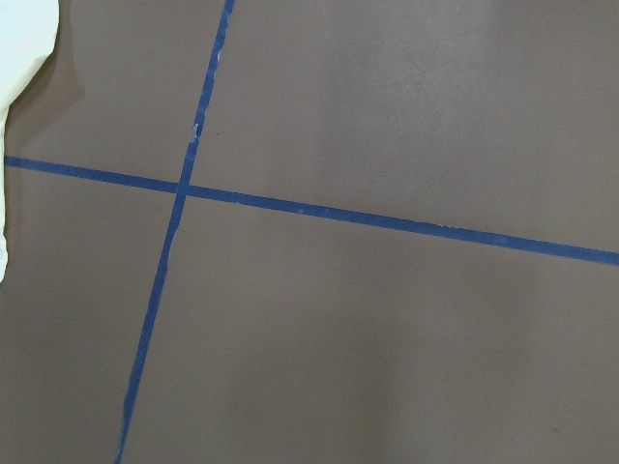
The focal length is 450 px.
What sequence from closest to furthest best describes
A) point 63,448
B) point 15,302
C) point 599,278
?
point 599,278
point 63,448
point 15,302

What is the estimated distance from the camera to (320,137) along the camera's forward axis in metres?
0.405

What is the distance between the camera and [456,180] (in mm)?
383

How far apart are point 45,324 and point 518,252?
16.48 inches

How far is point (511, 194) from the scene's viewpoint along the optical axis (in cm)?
37.6

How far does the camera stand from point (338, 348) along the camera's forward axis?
14.61 inches

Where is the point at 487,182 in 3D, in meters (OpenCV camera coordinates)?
(0.150, -0.041, 0.380)

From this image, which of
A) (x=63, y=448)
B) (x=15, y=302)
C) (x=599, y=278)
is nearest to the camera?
(x=599, y=278)

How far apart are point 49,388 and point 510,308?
40.1 centimetres

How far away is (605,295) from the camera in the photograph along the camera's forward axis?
353mm

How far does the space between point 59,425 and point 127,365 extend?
0.078 m

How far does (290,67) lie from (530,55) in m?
0.214

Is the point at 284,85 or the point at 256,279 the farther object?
the point at 284,85

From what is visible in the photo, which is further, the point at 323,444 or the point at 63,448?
the point at 63,448

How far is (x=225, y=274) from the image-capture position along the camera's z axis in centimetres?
39.4

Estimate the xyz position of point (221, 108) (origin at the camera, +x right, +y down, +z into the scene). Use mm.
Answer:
(-84, -115, 421)

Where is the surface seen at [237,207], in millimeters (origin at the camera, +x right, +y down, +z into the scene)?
(-66, -21, 403)

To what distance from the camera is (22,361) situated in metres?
0.403

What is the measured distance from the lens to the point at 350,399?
1.192ft

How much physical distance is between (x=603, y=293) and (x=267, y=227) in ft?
0.914

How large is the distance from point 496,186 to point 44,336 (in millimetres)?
421

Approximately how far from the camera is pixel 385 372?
0.364 m

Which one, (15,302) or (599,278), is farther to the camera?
(15,302)
